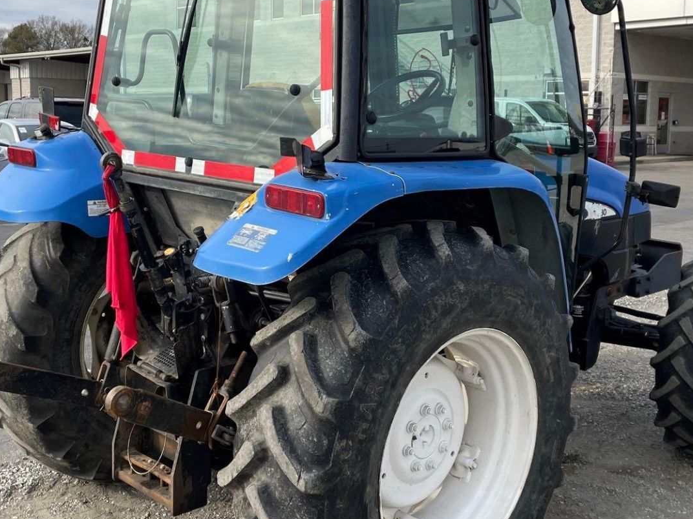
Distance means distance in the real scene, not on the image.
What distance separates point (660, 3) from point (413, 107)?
2721 centimetres

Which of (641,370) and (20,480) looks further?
(641,370)

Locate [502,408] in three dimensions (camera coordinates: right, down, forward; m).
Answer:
(0.56, 0.54, 3.14)

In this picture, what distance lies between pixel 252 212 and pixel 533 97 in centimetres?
160

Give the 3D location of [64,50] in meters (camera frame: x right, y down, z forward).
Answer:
(-11.49, -8.52, 35.21)

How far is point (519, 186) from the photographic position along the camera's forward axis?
119 inches

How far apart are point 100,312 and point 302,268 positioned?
1.35m

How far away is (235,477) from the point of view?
2.50 metres

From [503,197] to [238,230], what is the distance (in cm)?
113

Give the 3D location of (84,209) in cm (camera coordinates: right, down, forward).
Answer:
(-105, -20, 348)

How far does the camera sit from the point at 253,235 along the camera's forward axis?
2.53m

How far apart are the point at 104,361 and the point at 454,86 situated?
5.78ft

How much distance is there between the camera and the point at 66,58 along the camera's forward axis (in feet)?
118

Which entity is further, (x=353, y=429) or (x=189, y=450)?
(x=189, y=450)

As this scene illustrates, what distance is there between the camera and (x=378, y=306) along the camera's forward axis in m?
2.52

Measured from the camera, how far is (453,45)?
3127mm

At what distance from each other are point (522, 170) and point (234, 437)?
141cm

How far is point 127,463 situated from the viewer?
319 cm

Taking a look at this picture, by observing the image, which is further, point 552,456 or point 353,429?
point 552,456

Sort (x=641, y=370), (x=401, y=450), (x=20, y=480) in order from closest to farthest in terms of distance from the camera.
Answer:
(x=401, y=450) → (x=20, y=480) → (x=641, y=370)

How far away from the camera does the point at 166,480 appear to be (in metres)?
3.04

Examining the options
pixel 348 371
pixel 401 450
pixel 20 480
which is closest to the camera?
pixel 348 371

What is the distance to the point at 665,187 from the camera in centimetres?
430
